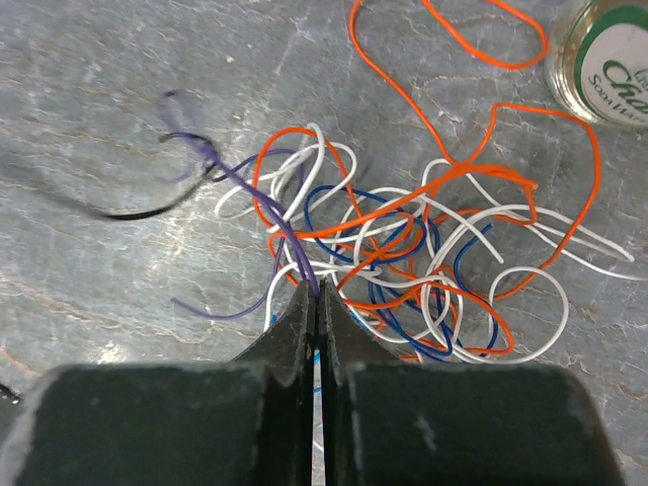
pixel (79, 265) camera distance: 206 mm
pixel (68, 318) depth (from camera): 213 mm
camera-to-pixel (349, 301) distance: 200 mm
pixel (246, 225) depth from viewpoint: 197 mm
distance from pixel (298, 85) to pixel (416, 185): 72 mm
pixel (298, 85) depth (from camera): 183 mm
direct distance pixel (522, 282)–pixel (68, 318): 238 mm
